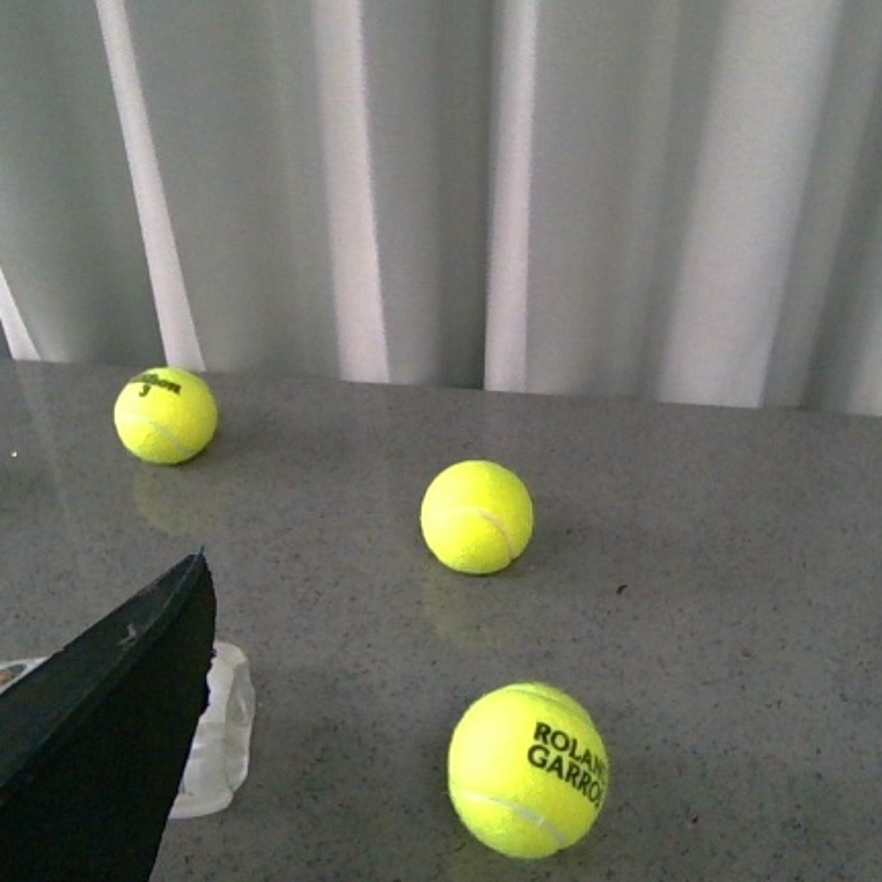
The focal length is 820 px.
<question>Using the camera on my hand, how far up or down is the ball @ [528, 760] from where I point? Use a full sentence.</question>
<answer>Relative to where the jaws point in the wrist view, the ball @ [528, 760] is 8.1 inches down.</answer>
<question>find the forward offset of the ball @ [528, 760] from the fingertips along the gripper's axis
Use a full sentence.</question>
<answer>Along the gripper's pointing direction, the ball @ [528, 760] lies ahead of the fingertips by 4.9 inches.</answer>
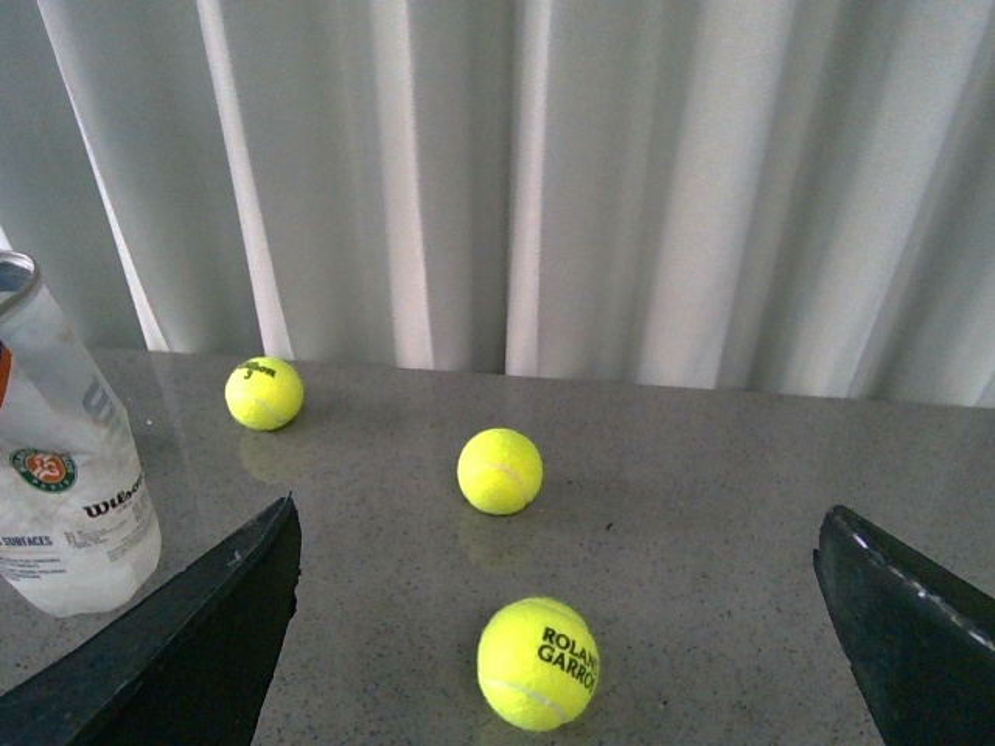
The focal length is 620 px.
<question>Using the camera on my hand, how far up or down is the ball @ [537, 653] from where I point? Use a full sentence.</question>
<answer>Relative to where the jaws point in the wrist view, the ball @ [537, 653] is 8.1 inches down.</answer>
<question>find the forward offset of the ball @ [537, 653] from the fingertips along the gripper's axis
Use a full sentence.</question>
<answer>Along the gripper's pointing direction, the ball @ [537, 653] lies ahead of the fingertips by 4.9 inches.</answer>
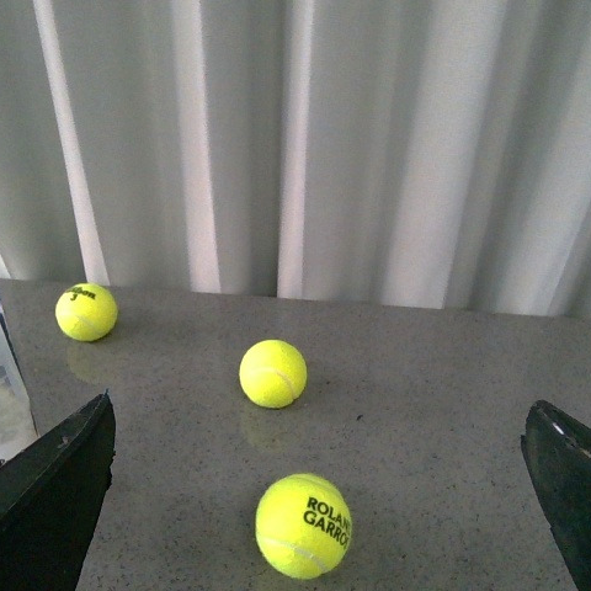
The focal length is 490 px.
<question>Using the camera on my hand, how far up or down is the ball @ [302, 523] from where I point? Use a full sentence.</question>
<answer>Relative to where the jaws point in the wrist view, the ball @ [302, 523] is 8.2 inches down.</answer>
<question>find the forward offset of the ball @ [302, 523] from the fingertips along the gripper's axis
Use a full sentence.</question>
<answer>Along the gripper's pointing direction, the ball @ [302, 523] lies ahead of the fingertips by 4.8 inches.</answer>
